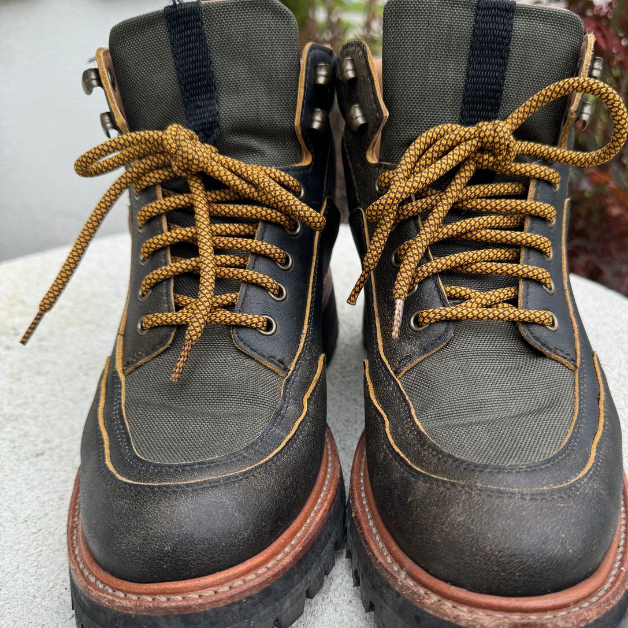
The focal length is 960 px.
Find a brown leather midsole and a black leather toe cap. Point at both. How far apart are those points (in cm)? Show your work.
Brown leather midsole: at (486, 605), depth ≈ 37.0 cm
Black leather toe cap: at (497, 510), depth ≈ 37.6 cm
Difference in the image plane ≈ 3.6 cm
Depth difference = 37.6 − 37.0 = 0.6 cm
Total distance = √(difference in the image plane² + depth difference²) = √(3.6² + 0.6²) = 3.6 cm
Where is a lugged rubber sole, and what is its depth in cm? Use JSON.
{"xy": [491, 619], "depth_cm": 36.8}
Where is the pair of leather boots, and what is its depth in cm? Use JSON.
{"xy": [263, 339], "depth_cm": 45.7}
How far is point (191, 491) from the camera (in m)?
0.389
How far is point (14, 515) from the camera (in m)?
0.493
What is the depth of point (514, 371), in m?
0.433
